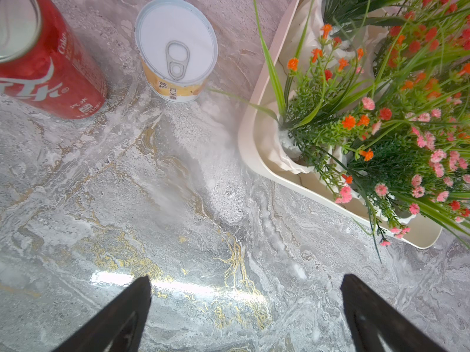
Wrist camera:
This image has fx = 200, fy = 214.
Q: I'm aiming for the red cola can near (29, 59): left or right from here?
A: Left.
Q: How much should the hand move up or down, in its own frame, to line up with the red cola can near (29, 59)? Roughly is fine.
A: Up by 0.09 m.
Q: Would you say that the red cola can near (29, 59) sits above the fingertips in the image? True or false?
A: True.
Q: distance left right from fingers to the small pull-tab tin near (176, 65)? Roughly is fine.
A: Left by 0.07 m.
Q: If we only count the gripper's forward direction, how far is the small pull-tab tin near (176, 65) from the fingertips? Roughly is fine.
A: 0.15 m.
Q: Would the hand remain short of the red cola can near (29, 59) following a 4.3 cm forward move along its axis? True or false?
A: True.
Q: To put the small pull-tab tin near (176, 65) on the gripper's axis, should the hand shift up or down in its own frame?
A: Up.
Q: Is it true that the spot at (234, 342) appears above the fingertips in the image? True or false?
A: False.
